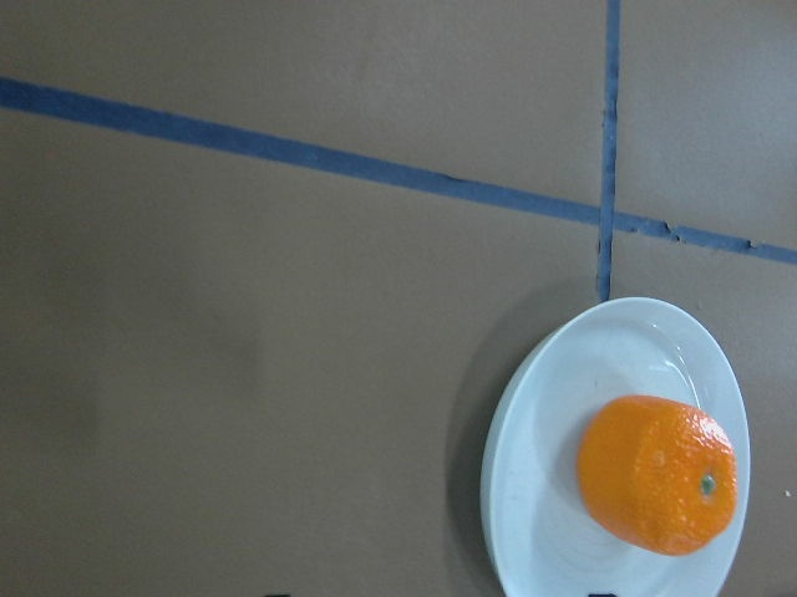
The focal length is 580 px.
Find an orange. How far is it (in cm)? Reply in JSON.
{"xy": [656, 460], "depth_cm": 26.9}
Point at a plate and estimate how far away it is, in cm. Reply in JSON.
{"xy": [629, 345], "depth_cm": 31.7}
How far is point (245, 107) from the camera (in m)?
0.23
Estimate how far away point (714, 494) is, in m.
0.27
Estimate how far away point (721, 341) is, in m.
0.36
